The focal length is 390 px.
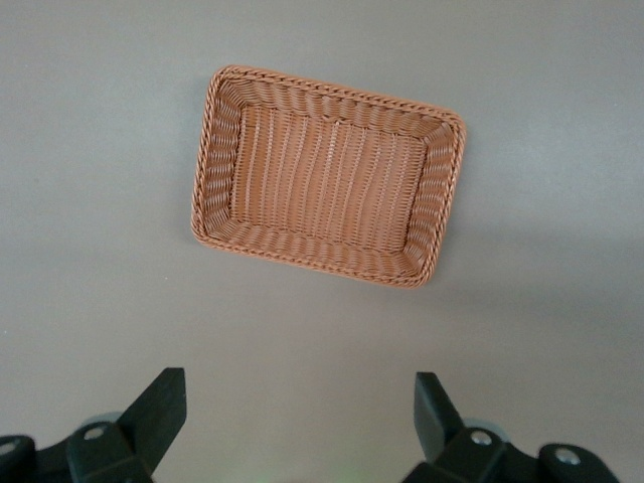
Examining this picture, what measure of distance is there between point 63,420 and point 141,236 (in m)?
0.363

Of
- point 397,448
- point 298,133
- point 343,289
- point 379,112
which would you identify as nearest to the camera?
point 379,112

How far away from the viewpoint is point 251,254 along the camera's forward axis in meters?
0.550

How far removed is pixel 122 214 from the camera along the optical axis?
605 mm

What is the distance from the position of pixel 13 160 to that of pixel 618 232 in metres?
0.930

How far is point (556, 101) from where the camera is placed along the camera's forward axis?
0.554 meters

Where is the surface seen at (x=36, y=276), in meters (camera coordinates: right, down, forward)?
(-0.468, 0.049, 0.627)

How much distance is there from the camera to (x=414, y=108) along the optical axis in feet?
1.658

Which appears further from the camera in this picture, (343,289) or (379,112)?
(343,289)

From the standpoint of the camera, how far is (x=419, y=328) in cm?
62.2

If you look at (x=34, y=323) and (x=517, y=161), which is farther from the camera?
(x=34, y=323)

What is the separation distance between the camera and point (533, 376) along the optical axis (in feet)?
2.065

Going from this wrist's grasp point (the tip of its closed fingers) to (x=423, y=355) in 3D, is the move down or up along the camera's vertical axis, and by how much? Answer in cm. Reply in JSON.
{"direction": "down", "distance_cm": 11.6}

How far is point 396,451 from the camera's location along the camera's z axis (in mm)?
662

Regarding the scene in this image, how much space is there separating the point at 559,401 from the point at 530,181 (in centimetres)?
36.7

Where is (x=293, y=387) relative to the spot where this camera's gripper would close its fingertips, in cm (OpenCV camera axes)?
(-4.3, 17.4, 48.3)

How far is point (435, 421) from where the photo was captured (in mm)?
120

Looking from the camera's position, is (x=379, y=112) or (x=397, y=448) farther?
(x=397, y=448)

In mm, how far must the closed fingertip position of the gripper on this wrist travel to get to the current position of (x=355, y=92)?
432

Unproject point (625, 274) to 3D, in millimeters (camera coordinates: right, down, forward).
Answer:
(463, 44, 596)

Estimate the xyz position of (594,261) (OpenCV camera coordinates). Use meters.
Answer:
(0.413, 0.023, 0.594)

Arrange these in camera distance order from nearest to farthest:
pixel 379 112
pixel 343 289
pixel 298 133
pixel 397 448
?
pixel 379 112
pixel 298 133
pixel 343 289
pixel 397 448

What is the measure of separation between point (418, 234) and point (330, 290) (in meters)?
0.160

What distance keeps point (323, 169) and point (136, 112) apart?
0.291 meters

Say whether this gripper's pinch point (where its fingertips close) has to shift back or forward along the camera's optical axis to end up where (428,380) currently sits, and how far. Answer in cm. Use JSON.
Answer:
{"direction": "back", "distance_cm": 2.6}

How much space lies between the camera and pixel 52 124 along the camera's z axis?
583 millimetres

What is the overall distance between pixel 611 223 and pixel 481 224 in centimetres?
19.5
